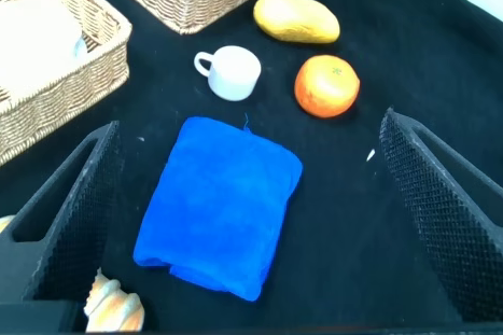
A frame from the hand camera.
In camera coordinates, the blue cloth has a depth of 28.0 cm.
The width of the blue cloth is 11.5 cm.
